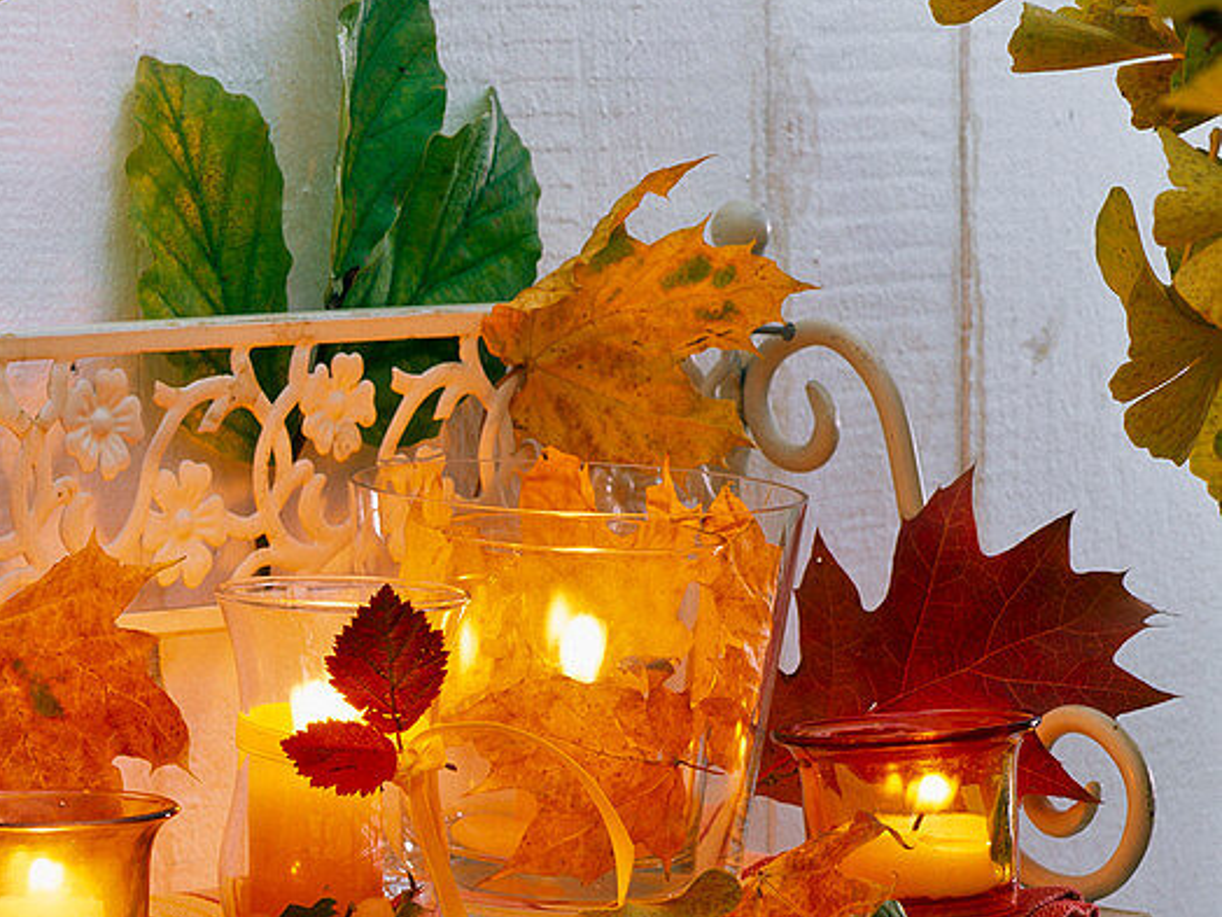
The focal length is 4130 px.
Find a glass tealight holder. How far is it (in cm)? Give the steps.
Pixel: (269, 787)
Endpoints: (299, 906), (304, 575)
Size in the image = sqrt((304 - 299)**2 + (906 - 575)**2) = 331 px
Actual size ~ 8.2 cm
Distance = focal length * actual size / size in the image = 4130 * 8.2 / 331 = 102.3 cm
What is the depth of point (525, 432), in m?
1.134
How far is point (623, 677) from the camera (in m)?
1.061
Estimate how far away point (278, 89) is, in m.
1.142
